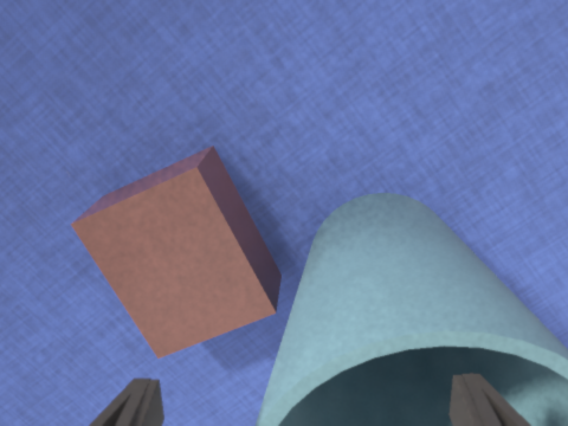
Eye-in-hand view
<question>Is it the block at pixel (182, 253) or the cup at pixel (413, 301) that's closer to the camera?
A. the cup
B. the block</question>
<answer>A. the cup</answer>
<question>Is it point (361, 368) or point (303, 365) that's closer to the camera?
A. point (361, 368)
B. point (303, 365)</question>
<answer>B. point (303, 365)</answer>
<question>Is it point (294, 260) or point (388, 405) that's closer to the camera?
A. point (294, 260)
B. point (388, 405)</question>
<answer>B. point (388, 405)</answer>
<question>Estimate the distance that separates the block at pixel (182, 253) and the cup at pixel (413, 301).
A. 41.2 cm
B. 19.6 cm
C. 9.4 cm
D. 86.3 cm</question>
<answer>C. 9.4 cm</answer>
<question>depth from camera for point (359, 173)
A. 19.3 cm
B. 8.2 cm
C. 29.7 cm
D. 12.5 cm</question>
<answer>A. 19.3 cm</answer>
<question>How far off is point (336, 28) from whoever took this picture?
A. 11.8 cm
B. 7.9 cm
C. 26.4 cm
D. 17.6 cm</question>
<answer>D. 17.6 cm</answer>
<question>What is the distance between the camera and point (398, 12)?
A. 17.3 cm
B. 7.4 cm
C. 4.9 cm
D. 11.4 cm</question>
<answer>A. 17.3 cm</answer>
